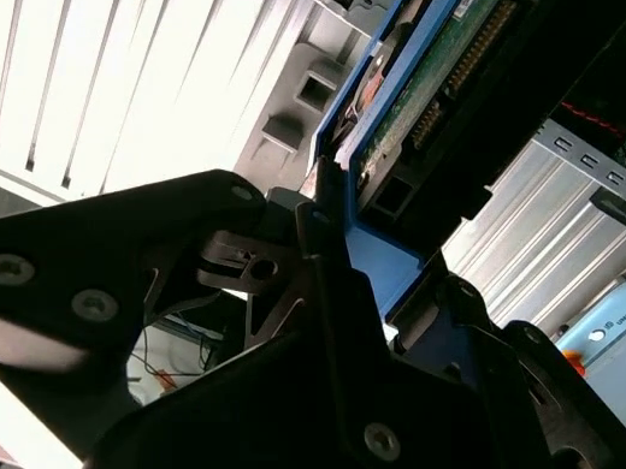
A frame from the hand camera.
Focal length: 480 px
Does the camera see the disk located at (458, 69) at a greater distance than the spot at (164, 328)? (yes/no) No
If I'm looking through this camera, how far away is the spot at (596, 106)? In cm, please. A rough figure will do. The spot at (596, 106) sits 42 cm from the camera.
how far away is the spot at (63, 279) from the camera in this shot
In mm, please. The spot at (63, 279) is at a depth of 72 mm.
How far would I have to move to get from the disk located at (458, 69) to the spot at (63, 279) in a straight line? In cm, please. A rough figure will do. A straight line from the disk located at (458, 69) to the spot at (63, 279) would be 9 cm long.
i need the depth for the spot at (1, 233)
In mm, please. Seen from the camera, the spot at (1, 233) lies at a depth of 74 mm.
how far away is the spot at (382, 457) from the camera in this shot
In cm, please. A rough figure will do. From where the picture was taken, the spot at (382, 457) is about 6 cm away.
